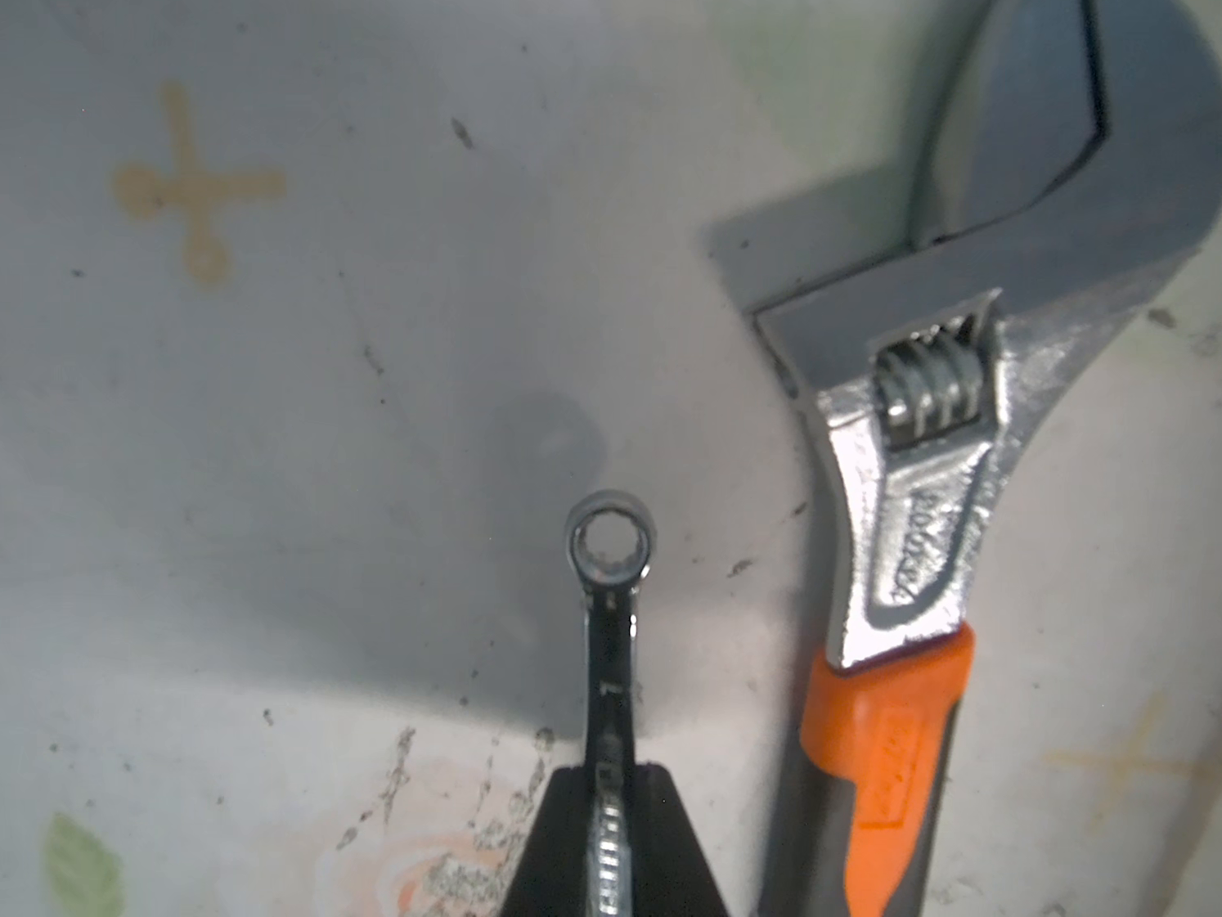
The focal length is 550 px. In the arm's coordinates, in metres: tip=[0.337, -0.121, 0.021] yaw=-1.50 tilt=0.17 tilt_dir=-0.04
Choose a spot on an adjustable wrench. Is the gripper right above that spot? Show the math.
Adjustable wrench: pixel (939, 346)
Where the gripper would land: (610, 766)
Offset right in the image ≈ 0.045 m
Offset up in the image ≈ 0.067 m
Image right, in the arm's axes = (cos(yaw), sin(yaw)) = (cos(-1.50), sin(-1.50)) = (0.071, -0.997)
Image up, in the arm's axes = (-sin(yaw), cos(yaw)) = (0.997, 0.071)
Move = offset right × image right + offset up × image up = 0.045 × (0.071, -0.997) + 0.067 × (0.997, 0.071) = (0.070, -0.040) m
Goal = tip + move = (0.337, -0.121) + (0.070, -0.040) = (0.407, -0.161) m
Distance to move = √(0.070² + (-0.040)²) = 0.081 m
Lined up (within 0.02 m)? 0.081 ≥ 0.02, so no
